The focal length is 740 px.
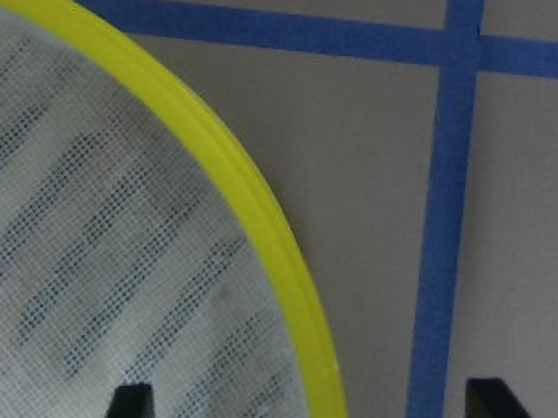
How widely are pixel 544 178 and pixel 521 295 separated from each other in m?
0.03

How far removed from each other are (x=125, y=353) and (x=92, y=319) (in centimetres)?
1.1

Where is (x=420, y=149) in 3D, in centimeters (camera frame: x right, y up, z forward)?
(3.8, 1.6, 19.7)

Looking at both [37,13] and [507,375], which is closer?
[37,13]

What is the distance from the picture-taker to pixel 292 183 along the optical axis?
7.75 inches

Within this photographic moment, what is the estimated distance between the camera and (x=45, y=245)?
17.2cm

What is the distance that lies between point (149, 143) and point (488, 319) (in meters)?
0.10

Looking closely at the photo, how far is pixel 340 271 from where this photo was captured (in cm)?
19.9

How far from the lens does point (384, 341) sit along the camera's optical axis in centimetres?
20.1

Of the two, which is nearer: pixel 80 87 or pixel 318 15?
pixel 80 87

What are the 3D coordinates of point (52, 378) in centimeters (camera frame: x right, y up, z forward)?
(-5.3, -3.9, 17.5)

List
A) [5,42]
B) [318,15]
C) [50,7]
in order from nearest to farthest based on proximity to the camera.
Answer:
1. [50,7]
2. [5,42]
3. [318,15]

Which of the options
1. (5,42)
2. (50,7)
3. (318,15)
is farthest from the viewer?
(318,15)

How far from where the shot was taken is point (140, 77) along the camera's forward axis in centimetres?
14.5

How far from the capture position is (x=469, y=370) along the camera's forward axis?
0.664 feet

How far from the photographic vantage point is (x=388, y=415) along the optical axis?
0.20m

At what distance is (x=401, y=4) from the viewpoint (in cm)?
19.4

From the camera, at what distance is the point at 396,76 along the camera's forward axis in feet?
0.64

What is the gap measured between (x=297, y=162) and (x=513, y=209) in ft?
0.19

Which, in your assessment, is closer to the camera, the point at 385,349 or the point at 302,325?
the point at 302,325

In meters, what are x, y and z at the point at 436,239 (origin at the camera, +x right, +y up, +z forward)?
(0.042, -0.008, 0.199)

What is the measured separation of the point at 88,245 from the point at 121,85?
0.124 feet

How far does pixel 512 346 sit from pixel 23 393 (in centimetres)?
12.4
